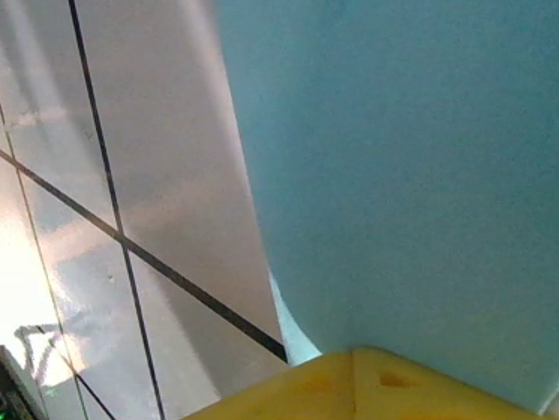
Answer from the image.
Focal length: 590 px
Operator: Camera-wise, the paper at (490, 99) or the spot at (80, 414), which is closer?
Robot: The paper at (490, 99)
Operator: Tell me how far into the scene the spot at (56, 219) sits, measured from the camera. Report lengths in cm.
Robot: Approximately 22.0 cm
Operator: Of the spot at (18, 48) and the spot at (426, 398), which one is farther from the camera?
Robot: The spot at (18, 48)
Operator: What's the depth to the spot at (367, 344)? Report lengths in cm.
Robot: Approximately 9.3 cm
